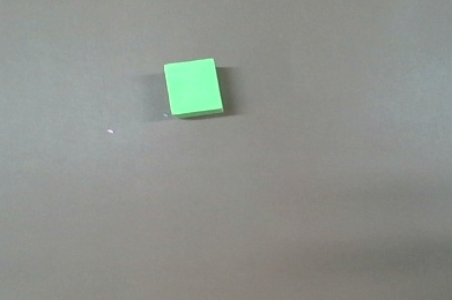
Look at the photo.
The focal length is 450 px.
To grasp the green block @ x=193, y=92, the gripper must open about 6 cm.
